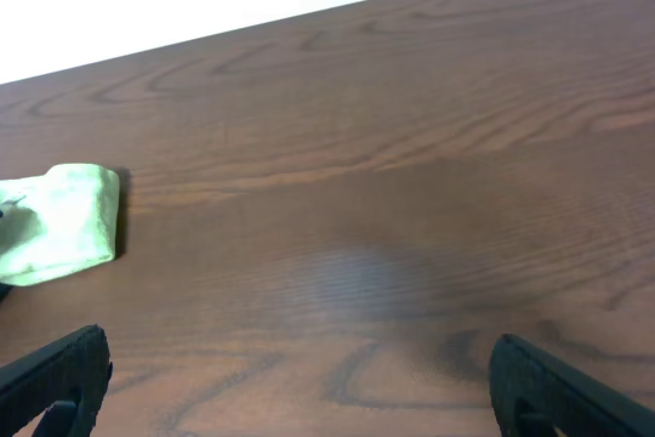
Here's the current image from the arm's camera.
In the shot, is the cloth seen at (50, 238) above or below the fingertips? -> above
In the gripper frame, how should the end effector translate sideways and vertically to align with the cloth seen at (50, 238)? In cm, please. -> left 25.2 cm and down 11.4 cm
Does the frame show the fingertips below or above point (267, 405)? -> above
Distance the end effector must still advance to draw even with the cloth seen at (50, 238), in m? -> 0.279 m
